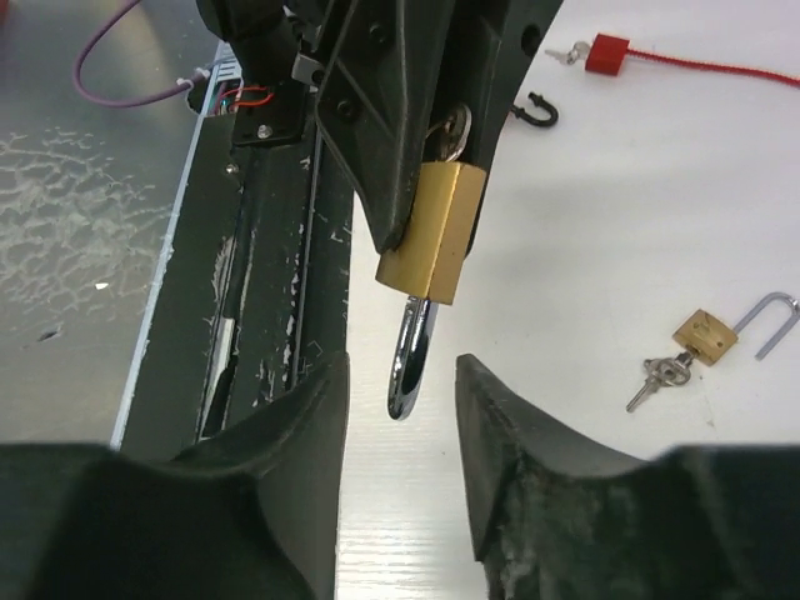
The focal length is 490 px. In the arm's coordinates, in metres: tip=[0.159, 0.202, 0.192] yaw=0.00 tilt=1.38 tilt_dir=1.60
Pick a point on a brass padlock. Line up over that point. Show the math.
Brass padlock: at (423, 268)
Where the gripper would land: (402, 367)
Gap right in the picture ≈ 0.010 m
Gap up in the picture ≈ 0.021 m
Picture right, in the arm's axes = (cos(yaw), sin(yaw)) = (cos(0.00), sin(0.00)) = (1.000, 0.000)
Picture up, in the arm's axes = (-sin(yaw), cos(yaw)) = (0.000, 1.000)
Move = gap right * picture right + gap up * picture up = 0.010 * (1.000, 0.000) + 0.021 * (0.000, 1.000) = (0.010, 0.021) m
New position = tip + move = (0.159, 0.202) + (0.010, 0.021) = (0.169, 0.223) m
Distance to move = sqrt(0.010^2 + 0.021^2) = 0.023 m
Lined up to begin with (within 0.02 m)? 0.023 >= 0.02, so no
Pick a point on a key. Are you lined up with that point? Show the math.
Key: at (665, 371)
Where the gripper would land: (402, 367)
Gap right in the picture ≈ 0.144 m
Gap up in the picture ≈ 0.060 m
Picture right, in the arm's axes = (cos(yaw), sin(yaw)) = (cos(0.00), sin(0.00)) = (1.000, 0.000)
Picture up, in the arm's axes = (-sin(yaw), cos(yaw)) = (0.000, 1.000)
Move = gap right * picture right + gap up * picture up = 0.144 * (1.000, 0.000) + 0.060 * (0.000, 1.000) = (0.144, 0.060) m
New position = tip + move = (0.159, 0.202) + (0.144, 0.060) = (0.303, 0.262) m
Distance to move = sqrt(0.144^2 + 0.060^2) = 0.156 m
Lined up (within 0.02 m)? 0.156 >= 0.02, so no
